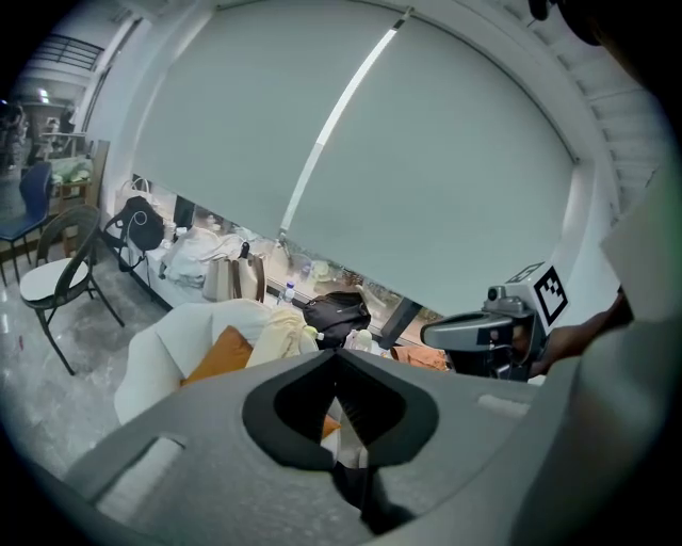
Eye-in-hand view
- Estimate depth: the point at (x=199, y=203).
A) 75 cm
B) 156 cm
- A
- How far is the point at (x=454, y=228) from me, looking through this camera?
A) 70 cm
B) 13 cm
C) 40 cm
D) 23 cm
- A
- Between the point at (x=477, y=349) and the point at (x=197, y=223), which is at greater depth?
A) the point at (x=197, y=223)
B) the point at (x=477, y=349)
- A
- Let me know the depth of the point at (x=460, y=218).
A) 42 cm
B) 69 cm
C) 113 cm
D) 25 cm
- B
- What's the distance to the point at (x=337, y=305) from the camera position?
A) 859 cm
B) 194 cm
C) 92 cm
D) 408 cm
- C
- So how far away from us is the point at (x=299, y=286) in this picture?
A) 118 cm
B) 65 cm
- A
